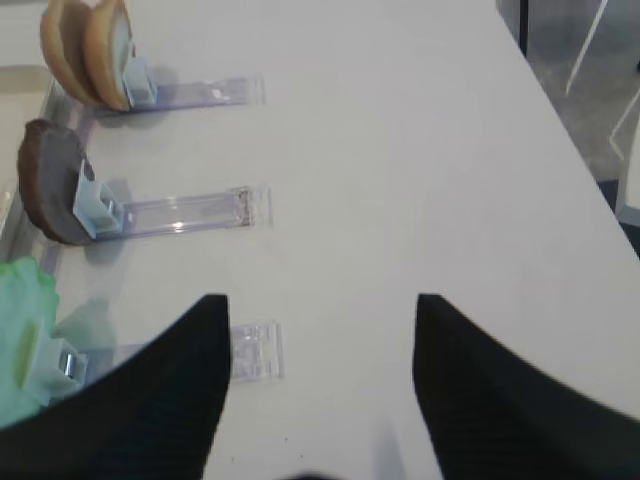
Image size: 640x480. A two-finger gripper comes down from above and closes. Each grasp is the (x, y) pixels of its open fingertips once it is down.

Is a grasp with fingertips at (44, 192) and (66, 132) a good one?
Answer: No

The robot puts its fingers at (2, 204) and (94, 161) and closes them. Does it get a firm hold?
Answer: Yes

